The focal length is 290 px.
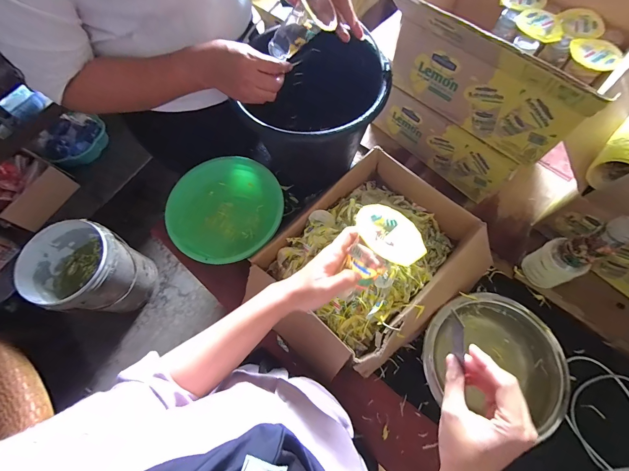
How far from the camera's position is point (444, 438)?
0.877 ft

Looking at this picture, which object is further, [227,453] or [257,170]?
[257,170]

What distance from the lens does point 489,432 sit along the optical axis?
0.813 ft

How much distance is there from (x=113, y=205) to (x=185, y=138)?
422 mm

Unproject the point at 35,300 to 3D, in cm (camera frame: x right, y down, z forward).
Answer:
(-92.3, 21.5, 96.5)

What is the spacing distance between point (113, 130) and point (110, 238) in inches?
18.09

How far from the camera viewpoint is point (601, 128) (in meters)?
0.57

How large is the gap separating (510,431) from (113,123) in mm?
1467

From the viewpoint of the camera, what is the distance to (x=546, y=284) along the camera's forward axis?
1.890 feet

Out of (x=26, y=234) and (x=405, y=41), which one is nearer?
(x=405, y=41)

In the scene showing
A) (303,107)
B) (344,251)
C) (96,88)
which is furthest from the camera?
(303,107)

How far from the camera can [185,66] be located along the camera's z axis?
0.43 meters

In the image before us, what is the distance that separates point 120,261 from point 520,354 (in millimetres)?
1200

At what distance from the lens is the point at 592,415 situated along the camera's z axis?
19.82 inches

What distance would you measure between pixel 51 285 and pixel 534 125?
148.9cm

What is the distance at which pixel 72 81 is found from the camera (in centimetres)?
43.7

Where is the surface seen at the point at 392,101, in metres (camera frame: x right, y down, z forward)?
(0.178, -0.307, 0.666)

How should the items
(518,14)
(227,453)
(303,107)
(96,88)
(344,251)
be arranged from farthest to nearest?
(303,107), (518,14), (96,88), (344,251), (227,453)

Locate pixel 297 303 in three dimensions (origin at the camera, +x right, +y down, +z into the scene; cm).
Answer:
(-2.0, 7.6, 32.8)

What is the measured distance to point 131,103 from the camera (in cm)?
47.5

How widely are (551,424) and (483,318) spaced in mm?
172

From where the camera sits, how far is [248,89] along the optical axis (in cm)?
45.0

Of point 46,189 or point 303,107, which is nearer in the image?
point 303,107
